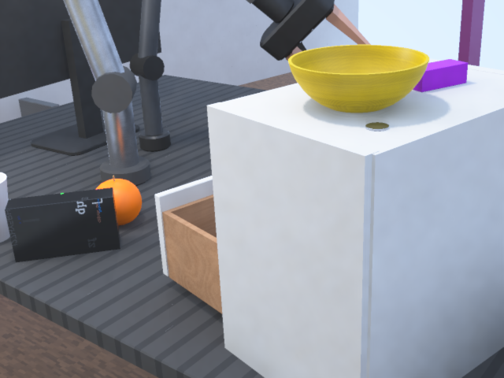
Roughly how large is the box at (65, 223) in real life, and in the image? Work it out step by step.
Real span ≈ 16.0 cm
Edge pixels: (10, 231), (117, 217)
Span in the image = √((117 − 10)² + (231 − 217)²) = 108 px
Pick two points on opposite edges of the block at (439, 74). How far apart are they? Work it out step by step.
Real span ≈ 2.9 cm
Edge pixels: (437, 61), (442, 88)
Span in the image = √((442 − 437)² + (88 − 61)²) = 27 px
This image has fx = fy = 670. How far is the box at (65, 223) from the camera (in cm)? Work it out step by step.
Distance from the camera = focal length × real span / span in the image = 670 × 16.0 / 108 = 99.3 cm
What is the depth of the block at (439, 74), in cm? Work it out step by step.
Distance from the camera = focal length × real span / span in the image = 670 × 2.9 / 27 = 72.0 cm
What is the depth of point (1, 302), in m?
2.561
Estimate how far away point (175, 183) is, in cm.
130.5
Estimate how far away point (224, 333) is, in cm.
79.8
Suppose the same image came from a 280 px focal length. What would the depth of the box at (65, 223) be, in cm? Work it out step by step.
Distance from the camera = focal length × real span / span in the image = 280 × 16.0 / 108 = 41.5 cm
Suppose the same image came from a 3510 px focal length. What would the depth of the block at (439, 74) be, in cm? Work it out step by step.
Distance from the camera = focal length × real span / span in the image = 3510 × 2.9 / 27 = 377.0 cm
